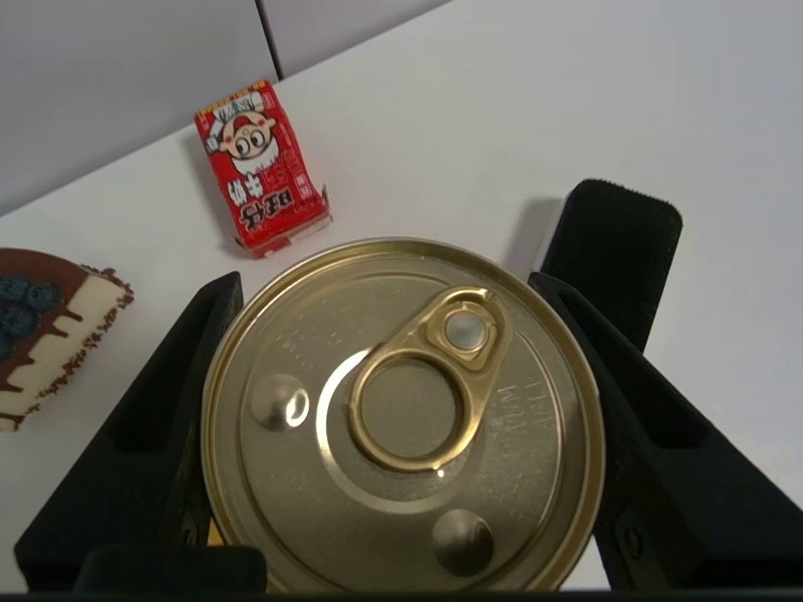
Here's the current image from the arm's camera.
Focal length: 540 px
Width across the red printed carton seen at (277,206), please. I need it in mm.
about 49 millimeters
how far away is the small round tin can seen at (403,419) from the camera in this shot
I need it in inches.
about 3.3 inches
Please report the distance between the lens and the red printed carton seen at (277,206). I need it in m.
about 0.293 meters
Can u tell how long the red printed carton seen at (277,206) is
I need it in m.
about 0.093 meters
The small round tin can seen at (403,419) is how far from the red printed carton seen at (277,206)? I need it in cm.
about 22.5 centimeters
